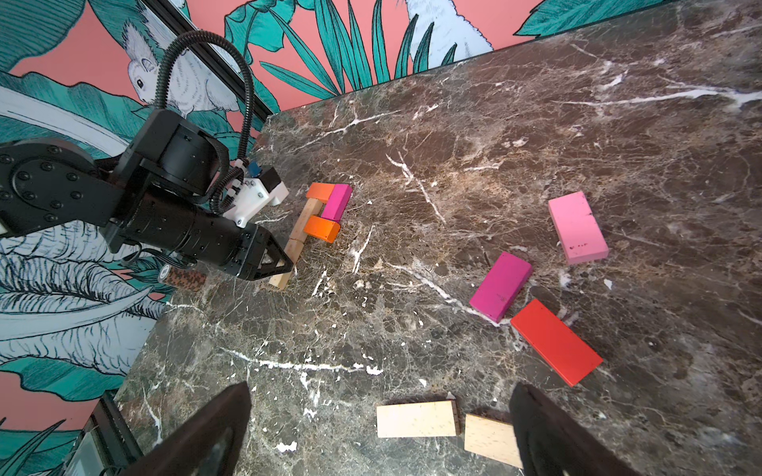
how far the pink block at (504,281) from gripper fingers About 20.0 cm.
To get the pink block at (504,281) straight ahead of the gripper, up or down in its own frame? For pointing at the pink block at (504,281), the required vertical shift in the tool frame is down.
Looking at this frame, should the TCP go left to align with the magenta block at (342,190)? yes
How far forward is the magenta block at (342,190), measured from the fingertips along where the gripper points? 35.5 cm ahead.
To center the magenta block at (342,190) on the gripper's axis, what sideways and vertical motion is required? It's 5.9 cm to the left and 3.1 cm down.
